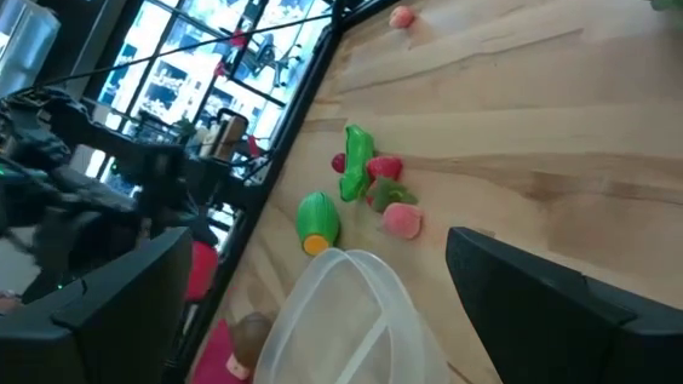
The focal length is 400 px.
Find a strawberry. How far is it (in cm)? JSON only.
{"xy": [383, 166], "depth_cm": 37.6}
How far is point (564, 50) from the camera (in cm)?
26.5
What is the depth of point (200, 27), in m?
4.099
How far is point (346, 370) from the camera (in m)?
0.320
